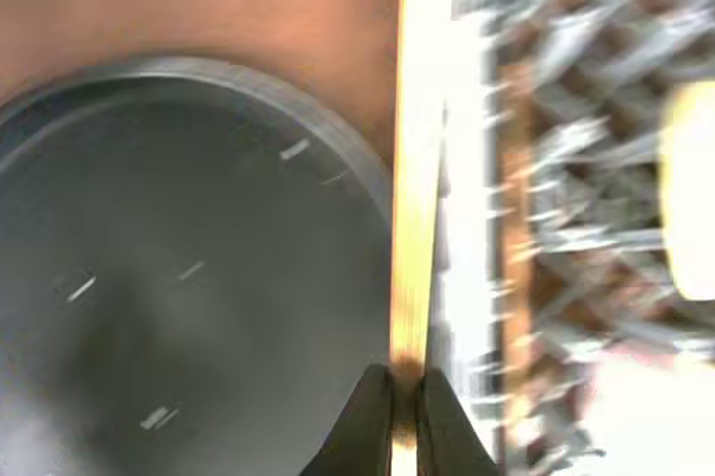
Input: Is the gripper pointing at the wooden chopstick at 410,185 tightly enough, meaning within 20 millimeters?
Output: no
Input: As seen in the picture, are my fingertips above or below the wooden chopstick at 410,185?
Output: below
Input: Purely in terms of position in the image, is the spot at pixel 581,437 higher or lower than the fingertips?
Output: lower
